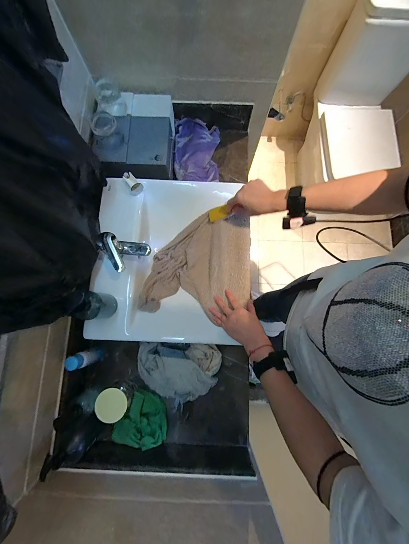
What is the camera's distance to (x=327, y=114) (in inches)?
45.41

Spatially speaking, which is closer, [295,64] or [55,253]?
[55,253]

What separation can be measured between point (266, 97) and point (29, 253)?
839 millimetres

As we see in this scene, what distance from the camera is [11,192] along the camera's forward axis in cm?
34.2

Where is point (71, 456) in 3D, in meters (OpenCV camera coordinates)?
(-0.326, 0.453, 0.524)

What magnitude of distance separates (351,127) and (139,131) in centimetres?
114.4

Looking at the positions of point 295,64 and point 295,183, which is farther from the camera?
point 295,183

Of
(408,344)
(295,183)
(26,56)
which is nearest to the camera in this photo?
(408,344)

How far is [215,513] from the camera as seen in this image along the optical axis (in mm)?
436

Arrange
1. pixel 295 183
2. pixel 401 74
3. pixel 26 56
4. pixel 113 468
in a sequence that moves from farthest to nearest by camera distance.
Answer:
pixel 295 183 > pixel 401 74 > pixel 113 468 > pixel 26 56

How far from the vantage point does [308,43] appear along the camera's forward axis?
3.582ft

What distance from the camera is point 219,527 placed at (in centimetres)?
40.8

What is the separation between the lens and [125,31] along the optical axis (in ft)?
1.84

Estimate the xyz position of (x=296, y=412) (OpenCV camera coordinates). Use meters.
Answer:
(0.156, 0.239, 0.364)

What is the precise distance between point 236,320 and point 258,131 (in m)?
0.74

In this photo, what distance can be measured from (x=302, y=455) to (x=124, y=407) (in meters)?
0.46

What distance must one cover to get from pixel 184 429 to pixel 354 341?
2.054ft

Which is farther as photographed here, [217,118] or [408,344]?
[217,118]

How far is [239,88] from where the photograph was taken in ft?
2.27

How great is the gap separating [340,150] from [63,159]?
54.90 inches

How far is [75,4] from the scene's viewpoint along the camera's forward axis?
0.53m

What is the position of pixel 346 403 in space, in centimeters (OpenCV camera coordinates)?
(17.1, 15.9, 25.8)

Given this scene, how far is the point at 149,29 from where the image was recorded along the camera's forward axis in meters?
0.55
